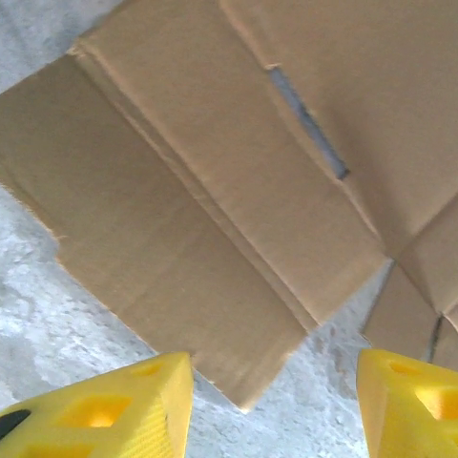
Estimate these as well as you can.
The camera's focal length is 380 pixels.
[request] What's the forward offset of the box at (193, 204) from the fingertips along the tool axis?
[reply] 3.0 inches
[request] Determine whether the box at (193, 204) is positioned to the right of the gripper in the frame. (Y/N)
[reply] N
